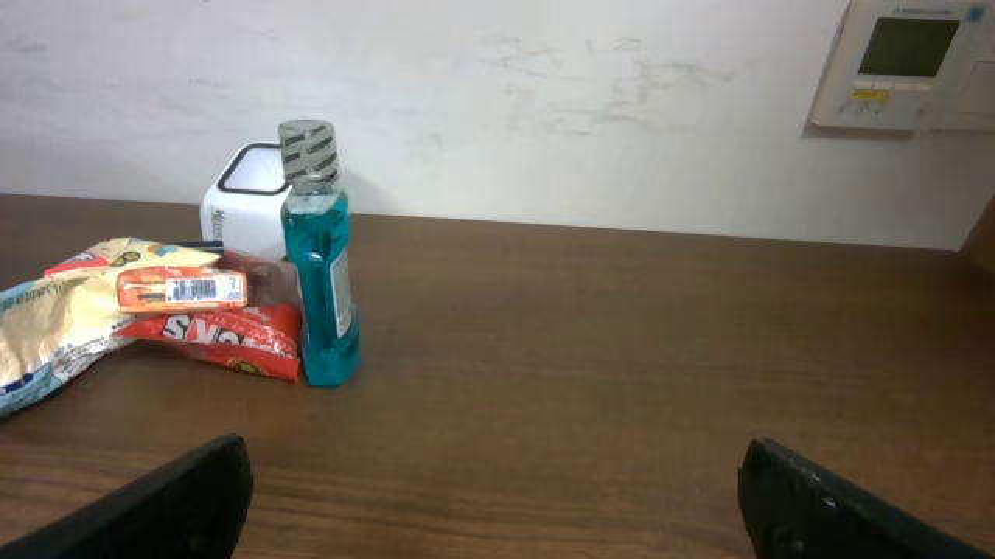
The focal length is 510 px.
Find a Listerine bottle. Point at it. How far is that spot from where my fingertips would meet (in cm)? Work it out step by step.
Where the fingertips would meet: pixel (491, 462), depth ≈ 9.5 cm
Listerine bottle: pixel (316, 207), depth ≈ 30.0 cm
Ahead = object depth - fingertip depth = 30.0 - 9.5 = 20.5 cm
Right of the fingertips ≈ -10.5 cm
Down from the fingertips ≈ -7.7 cm
Straight-line distance = sqrt(ahead^2 + right^2 + down^2) = sqrt(20.5^2 + (-10.5)^2 + (-7.7)^2) = 24.3 cm
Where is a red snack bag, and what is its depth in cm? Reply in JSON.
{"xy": [243, 339], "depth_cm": 34.7}
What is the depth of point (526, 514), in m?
0.277
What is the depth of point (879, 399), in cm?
37.8
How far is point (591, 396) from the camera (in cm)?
36.3
